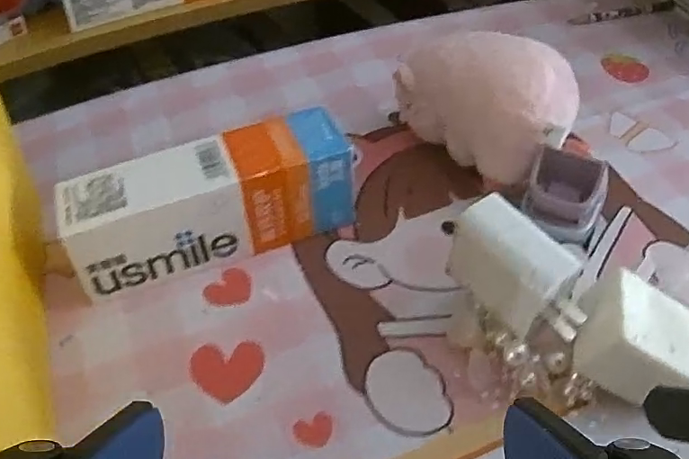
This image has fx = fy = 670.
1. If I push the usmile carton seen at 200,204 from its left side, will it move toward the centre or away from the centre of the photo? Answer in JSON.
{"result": "toward the centre"}
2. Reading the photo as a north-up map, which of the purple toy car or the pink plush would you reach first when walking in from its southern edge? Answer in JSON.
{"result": "the purple toy car"}
